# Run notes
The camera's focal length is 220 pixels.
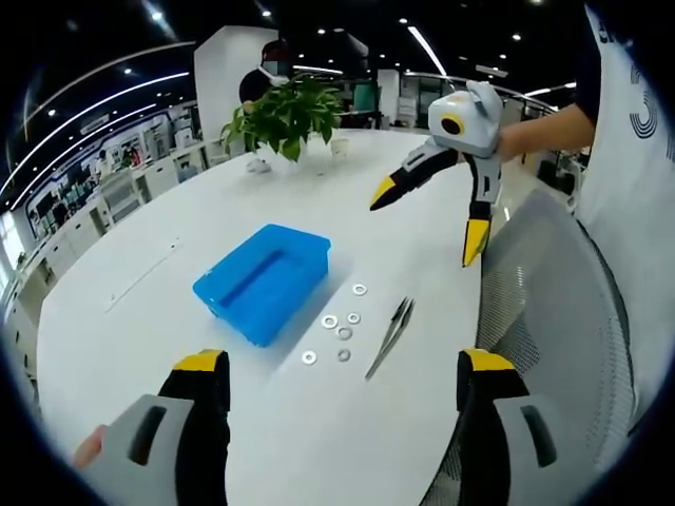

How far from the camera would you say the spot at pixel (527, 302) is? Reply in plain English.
The depth is 220 mm.
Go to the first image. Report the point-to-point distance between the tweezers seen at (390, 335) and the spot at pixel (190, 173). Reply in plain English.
Approximately 3724 mm.
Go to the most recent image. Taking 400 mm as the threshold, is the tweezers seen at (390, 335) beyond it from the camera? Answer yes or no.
no
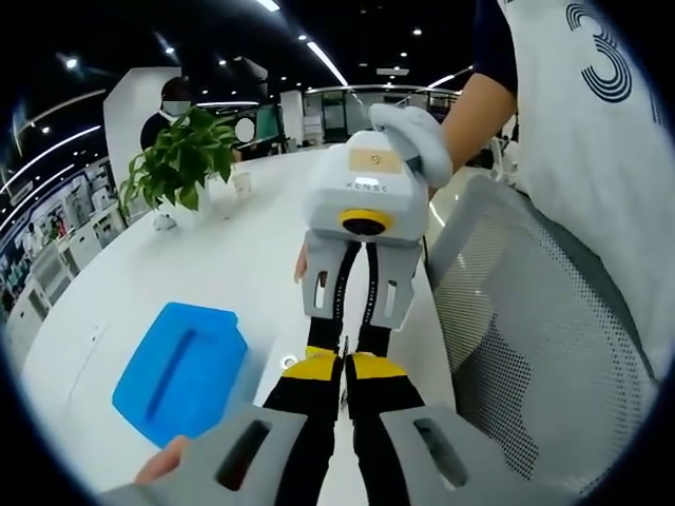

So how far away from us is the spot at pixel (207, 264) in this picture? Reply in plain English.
Depth: 389 mm.
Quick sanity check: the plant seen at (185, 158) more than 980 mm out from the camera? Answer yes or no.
no
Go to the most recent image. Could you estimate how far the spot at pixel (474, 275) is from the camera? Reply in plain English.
Depth: 266 mm.
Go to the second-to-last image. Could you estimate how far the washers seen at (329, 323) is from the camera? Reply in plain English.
Somewhere near 264 mm.
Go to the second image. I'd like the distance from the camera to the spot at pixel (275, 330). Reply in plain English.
The spot at pixel (275, 330) sits about 256 mm away.
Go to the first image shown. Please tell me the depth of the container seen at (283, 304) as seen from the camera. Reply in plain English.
Looks like 245 mm.
